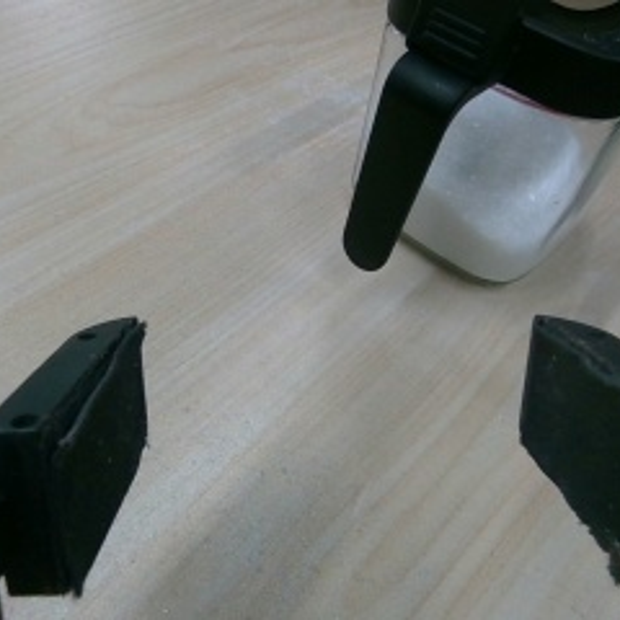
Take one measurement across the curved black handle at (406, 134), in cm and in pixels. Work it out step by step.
Real size ≈ 5.3 cm
Endpoints: (344, 242), (445, 68)
Size in the image = √((445 − 344)² + (242 − 68)²) = 201 px
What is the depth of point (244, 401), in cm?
15.5
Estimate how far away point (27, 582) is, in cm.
6.8
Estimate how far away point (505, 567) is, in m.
0.134
